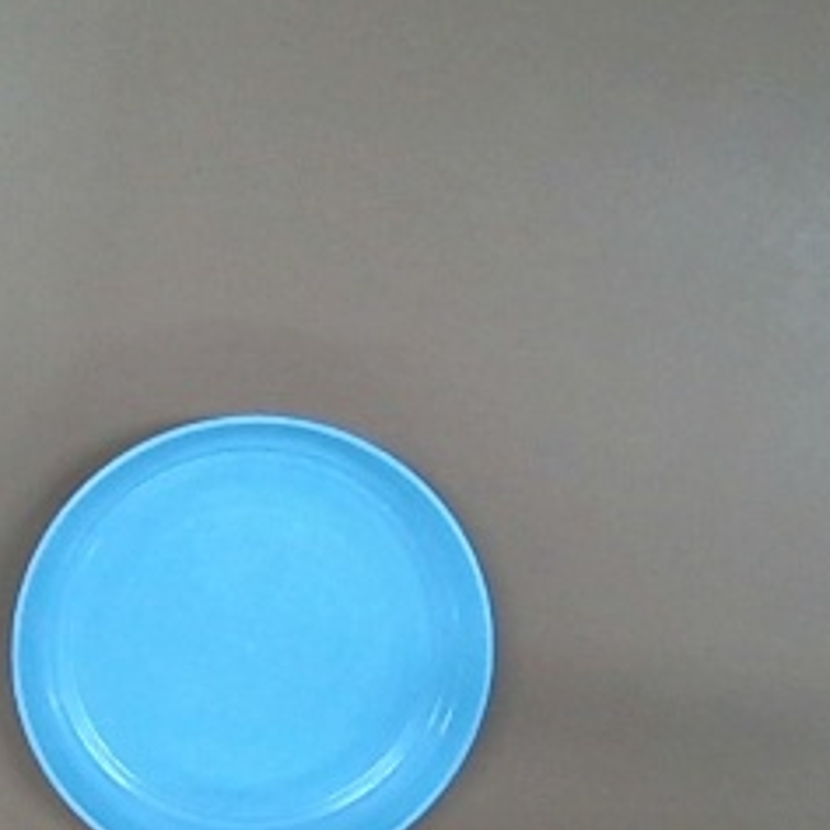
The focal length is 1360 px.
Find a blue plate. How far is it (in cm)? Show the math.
Position in the image: (250, 625)
Endpoints: (15, 651), (492, 651)
Span in pixels = 492 - 15 = 477 px
Physical span ≈ 19.5 cm
Distance from the camera = focal length * physical span / span in pixels = 1360 * 19.5 / 477 = 55.6 cm
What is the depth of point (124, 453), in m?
0.545
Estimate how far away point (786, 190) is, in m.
0.554
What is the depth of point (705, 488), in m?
0.576
